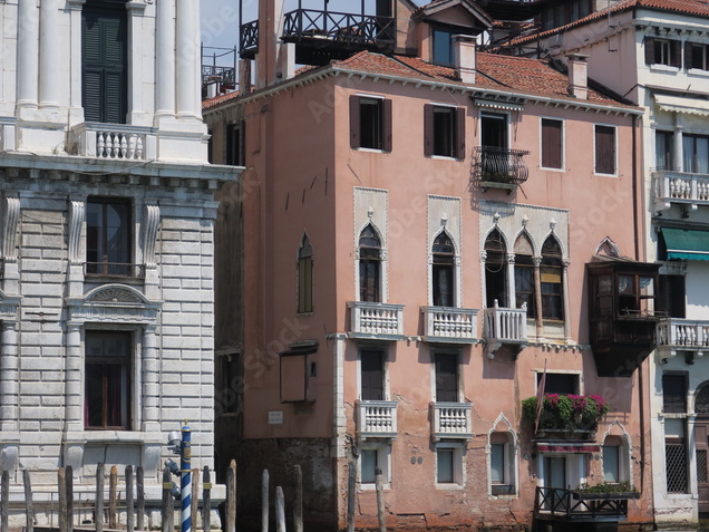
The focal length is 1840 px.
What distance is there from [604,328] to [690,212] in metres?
4.47

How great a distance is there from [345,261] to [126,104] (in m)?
6.63

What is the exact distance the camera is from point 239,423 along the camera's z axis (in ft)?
149

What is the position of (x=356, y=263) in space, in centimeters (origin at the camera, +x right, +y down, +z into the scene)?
(4, -5, 4259)

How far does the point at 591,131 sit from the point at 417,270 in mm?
6590

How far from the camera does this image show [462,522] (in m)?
43.2

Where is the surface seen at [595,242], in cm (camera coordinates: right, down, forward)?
(608, -59, 4668)

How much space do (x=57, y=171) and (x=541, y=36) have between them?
18.0 metres

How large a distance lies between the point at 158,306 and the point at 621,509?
13370mm

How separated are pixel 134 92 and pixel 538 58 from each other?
15.1 metres

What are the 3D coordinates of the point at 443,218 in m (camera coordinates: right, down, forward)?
(2.11, -1.14, 44.11)

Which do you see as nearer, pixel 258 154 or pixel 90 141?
pixel 90 141

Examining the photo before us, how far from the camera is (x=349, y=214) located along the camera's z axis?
4263 cm

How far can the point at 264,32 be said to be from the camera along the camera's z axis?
45.8 metres

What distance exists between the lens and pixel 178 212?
3886 cm

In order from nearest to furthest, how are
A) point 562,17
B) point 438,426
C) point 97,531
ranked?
point 97,531, point 438,426, point 562,17

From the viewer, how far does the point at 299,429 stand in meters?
43.1

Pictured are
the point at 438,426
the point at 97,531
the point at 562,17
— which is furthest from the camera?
the point at 562,17

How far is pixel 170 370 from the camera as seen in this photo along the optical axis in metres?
38.5

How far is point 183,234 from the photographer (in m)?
38.9

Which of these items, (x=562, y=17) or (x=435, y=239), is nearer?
(x=435, y=239)

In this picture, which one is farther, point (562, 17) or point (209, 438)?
point (562, 17)

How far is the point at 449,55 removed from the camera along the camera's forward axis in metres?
46.7
